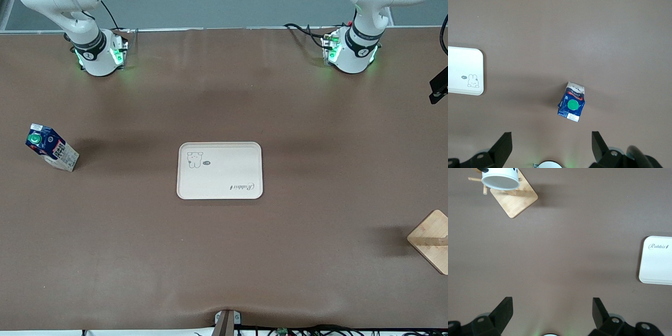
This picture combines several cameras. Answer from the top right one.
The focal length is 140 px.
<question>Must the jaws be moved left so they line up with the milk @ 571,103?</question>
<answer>no</answer>
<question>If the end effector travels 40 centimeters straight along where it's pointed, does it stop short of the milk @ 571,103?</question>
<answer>no</answer>
